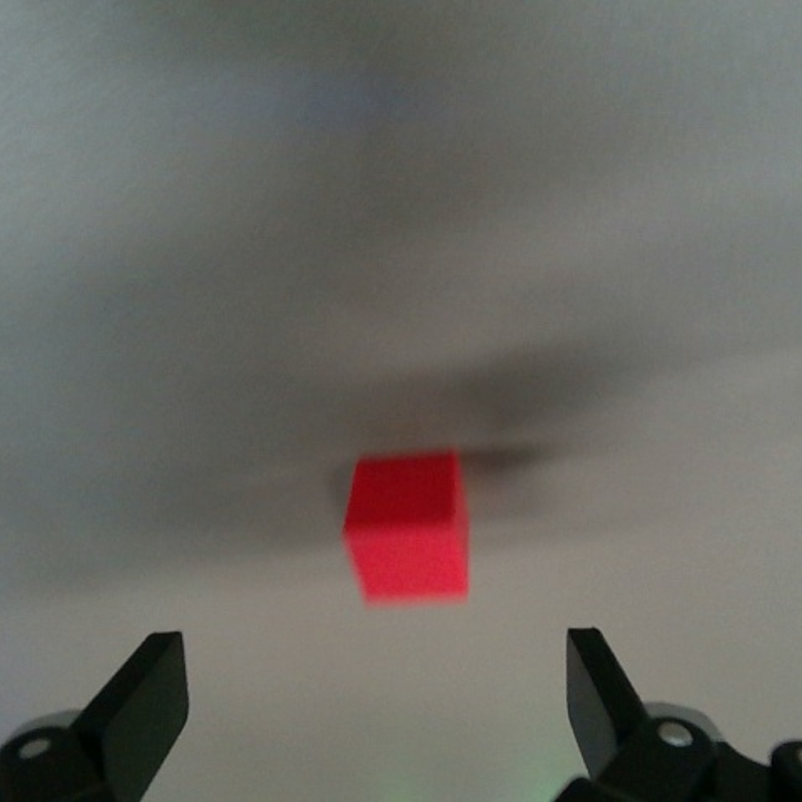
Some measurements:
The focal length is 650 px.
How far is the red cube at x=406, y=517 laterally from where the fingertips are?

Right: 0.7 cm.

I'm the arm. In my wrist camera, how far is the red cube at x=406, y=517 above or below where I'm pointing?

Up: 1.8 cm.

how far away is the red cube at x=406, y=517 from the camera in this shot

20.7 cm.

